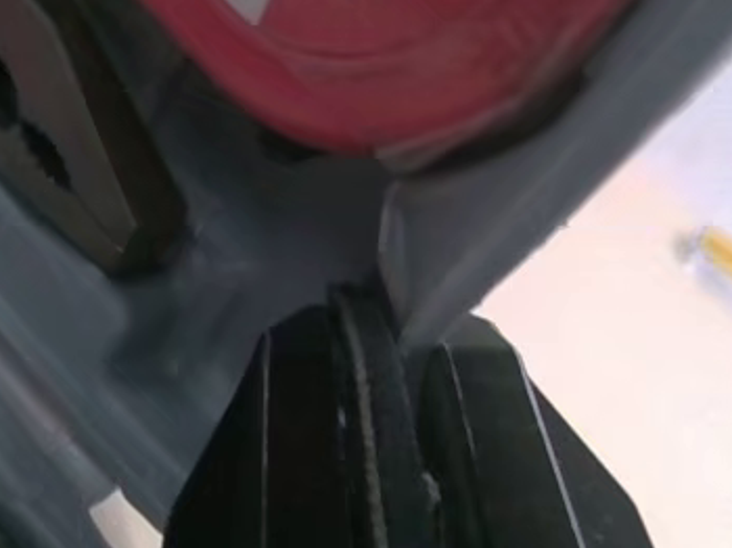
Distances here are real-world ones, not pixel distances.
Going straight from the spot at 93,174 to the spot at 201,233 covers 1.5 centimeters.
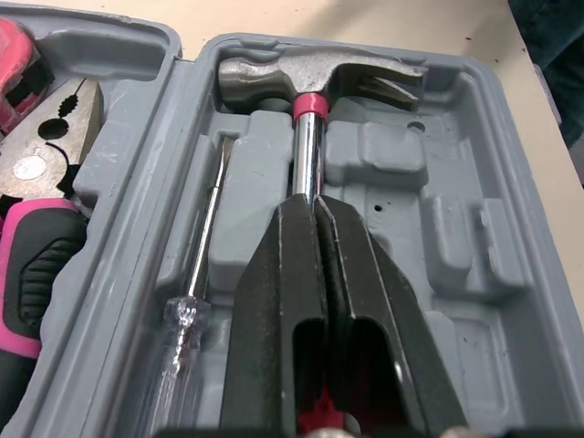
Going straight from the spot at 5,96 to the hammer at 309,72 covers 11.0 centimeters.
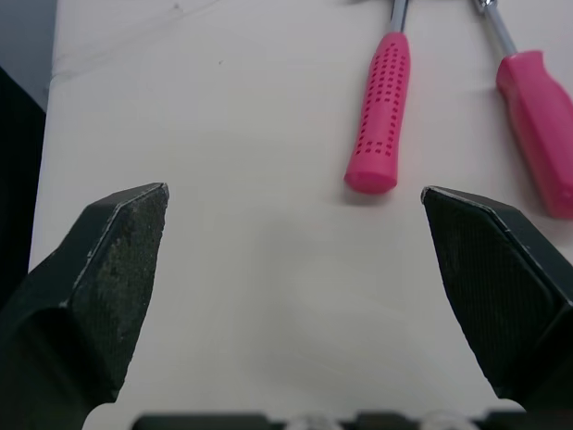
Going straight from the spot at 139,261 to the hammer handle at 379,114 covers 14.6 centimeters.
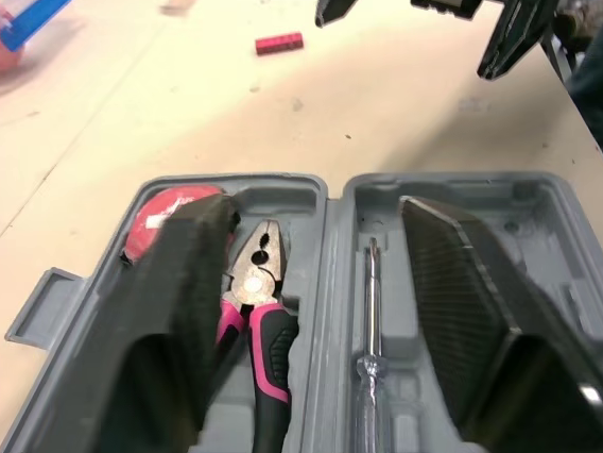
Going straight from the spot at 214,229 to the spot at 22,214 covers 32.3 centimeters.
